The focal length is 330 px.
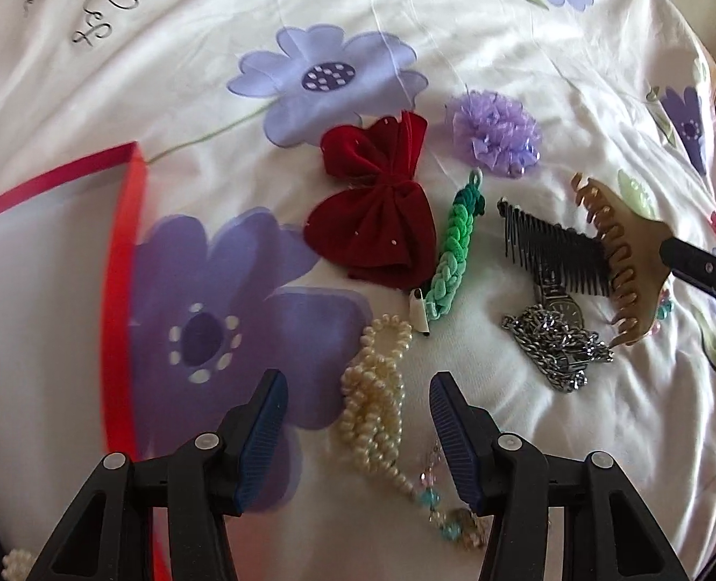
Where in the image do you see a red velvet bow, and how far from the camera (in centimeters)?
(374, 209), 17.5 centimeters

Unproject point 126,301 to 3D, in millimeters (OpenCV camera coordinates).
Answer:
(-112, 5, 133)

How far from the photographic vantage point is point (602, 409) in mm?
137

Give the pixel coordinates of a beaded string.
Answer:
(451,531)

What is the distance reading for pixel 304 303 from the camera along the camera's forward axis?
15.1 centimetres

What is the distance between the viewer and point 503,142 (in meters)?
0.20

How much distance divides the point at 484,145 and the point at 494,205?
4.3cm

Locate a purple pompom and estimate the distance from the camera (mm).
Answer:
(495, 134), 193 mm

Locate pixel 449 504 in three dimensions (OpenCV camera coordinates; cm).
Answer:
(3.9, 9.1, 11.7)

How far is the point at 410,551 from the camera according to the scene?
4.08 inches

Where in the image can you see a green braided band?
(452, 252)

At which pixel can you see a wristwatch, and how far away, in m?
(559,303), 0.168 m

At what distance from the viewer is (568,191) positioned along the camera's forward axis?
0.683ft

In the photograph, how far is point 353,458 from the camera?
0.411 ft

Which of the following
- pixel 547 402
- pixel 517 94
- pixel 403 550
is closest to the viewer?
pixel 403 550

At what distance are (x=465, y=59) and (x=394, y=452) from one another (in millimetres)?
331

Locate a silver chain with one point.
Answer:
(562,344)

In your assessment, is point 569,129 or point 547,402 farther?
point 569,129

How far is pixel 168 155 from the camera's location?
187mm

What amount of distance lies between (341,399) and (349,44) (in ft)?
0.95

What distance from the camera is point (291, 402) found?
0.13m

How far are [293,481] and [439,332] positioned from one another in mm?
93

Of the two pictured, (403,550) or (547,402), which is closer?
(403,550)
